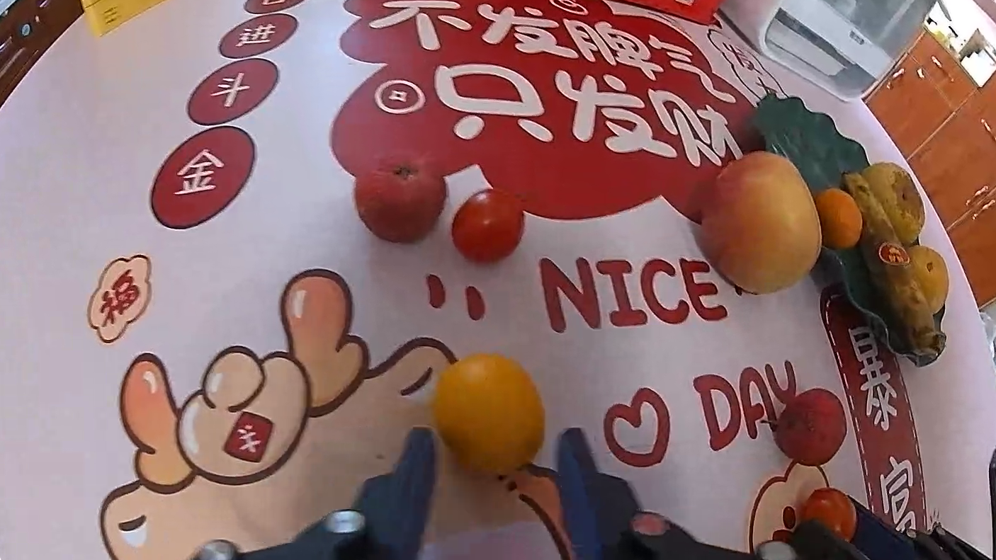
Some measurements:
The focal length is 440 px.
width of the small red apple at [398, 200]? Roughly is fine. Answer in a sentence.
The estimated width of the small red apple at [398, 200] is 33 mm.

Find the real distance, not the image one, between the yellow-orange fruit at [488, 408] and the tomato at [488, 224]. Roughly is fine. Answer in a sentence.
A string stretched from the yellow-orange fruit at [488, 408] to the tomato at [488, 224] would measure 67 mm.

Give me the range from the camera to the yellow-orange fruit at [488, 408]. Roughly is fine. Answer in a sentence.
The depth of the yellow-orange fruit at [488, 408] is 118 mm.

